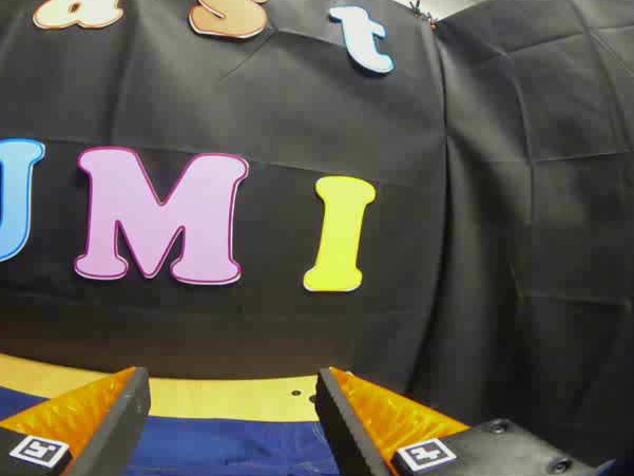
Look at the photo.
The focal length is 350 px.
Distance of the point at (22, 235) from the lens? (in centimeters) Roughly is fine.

Its depth is about 55 cm.

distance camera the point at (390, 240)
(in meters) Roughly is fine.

I'd estimate 0.90 m.

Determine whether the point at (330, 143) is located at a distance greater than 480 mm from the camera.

yes

